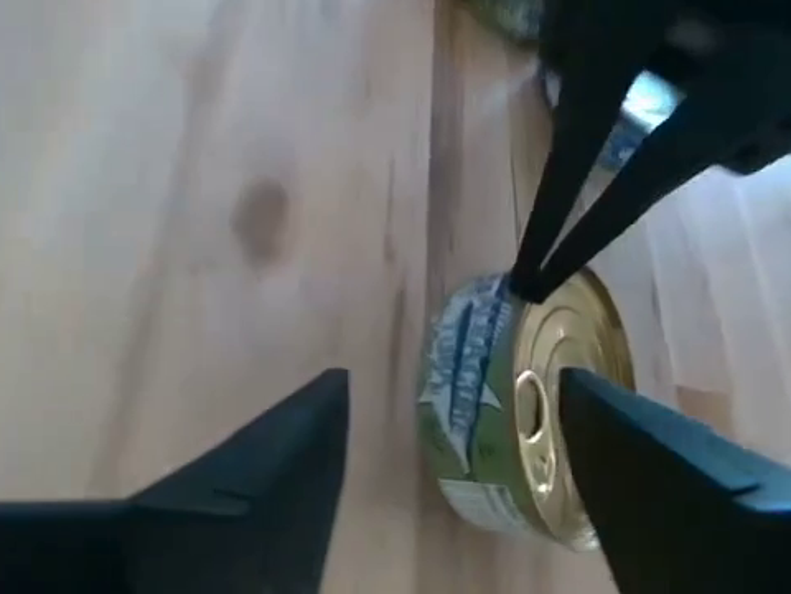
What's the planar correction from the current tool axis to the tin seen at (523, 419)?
0.7 inches to the right, then 0.8 inches down
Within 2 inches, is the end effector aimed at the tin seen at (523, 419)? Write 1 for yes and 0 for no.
1
